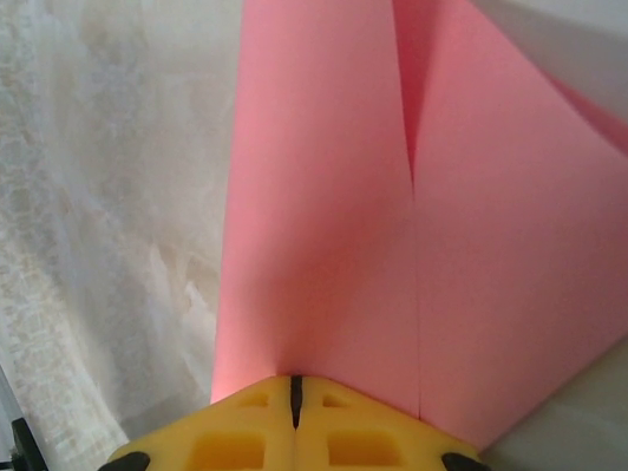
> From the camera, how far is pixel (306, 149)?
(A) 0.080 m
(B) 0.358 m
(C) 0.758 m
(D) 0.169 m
A
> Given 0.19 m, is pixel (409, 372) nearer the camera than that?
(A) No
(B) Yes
B
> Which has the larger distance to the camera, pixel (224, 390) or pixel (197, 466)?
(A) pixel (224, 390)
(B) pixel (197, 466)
A
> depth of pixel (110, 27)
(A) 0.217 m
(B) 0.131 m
B
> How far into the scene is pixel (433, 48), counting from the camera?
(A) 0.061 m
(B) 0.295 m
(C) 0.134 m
A
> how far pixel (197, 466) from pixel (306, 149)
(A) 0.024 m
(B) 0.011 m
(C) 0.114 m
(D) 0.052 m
D
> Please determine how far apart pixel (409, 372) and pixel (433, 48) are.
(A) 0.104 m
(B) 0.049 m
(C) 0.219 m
B
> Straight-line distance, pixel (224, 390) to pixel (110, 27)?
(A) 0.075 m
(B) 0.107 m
B
